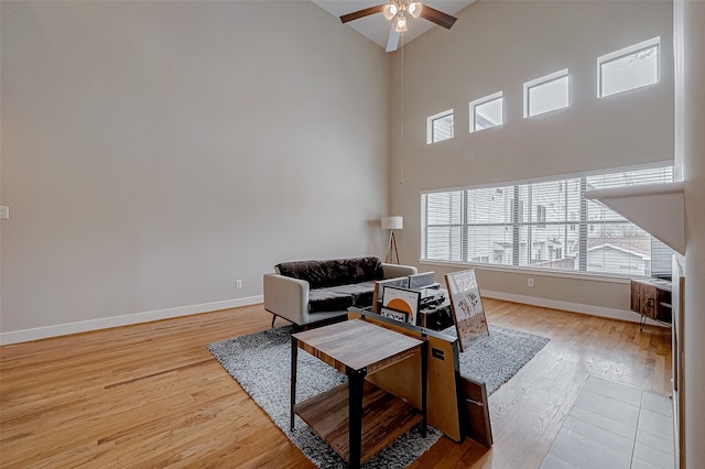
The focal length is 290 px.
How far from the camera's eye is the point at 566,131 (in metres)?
4.09

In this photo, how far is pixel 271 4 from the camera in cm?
459

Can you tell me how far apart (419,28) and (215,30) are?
3.81 metres

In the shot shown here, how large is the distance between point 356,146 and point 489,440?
5180 mm

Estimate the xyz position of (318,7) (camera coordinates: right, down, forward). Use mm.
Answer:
(-594, -4021, 5180)

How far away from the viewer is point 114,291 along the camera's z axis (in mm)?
3402

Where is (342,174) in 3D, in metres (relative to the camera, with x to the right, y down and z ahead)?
(-0.20, -1.15, 5.60)

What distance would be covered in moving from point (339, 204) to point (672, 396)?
4631mm

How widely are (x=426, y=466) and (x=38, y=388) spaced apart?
2774 millimetres

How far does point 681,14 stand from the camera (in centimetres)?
111

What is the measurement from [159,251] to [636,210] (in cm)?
432

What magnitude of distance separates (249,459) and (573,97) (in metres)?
5.33

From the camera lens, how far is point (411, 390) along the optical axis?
175cm

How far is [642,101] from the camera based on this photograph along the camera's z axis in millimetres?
3498

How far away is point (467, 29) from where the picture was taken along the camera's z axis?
521 centimetres

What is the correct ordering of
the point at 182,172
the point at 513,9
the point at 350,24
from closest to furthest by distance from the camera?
1. the point at 182,172
2. the point at 513,9
3. the point at 350,24

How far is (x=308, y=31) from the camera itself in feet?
16.6

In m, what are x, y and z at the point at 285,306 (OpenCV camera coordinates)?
(-0.71, 0.77, 3.11)

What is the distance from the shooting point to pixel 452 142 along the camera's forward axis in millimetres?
5422

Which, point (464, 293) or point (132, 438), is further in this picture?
point (464, 293)

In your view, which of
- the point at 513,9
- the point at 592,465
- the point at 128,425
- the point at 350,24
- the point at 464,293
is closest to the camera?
the point at 592,465

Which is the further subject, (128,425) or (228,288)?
(228,288)

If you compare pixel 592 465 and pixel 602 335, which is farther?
pixel 602 335
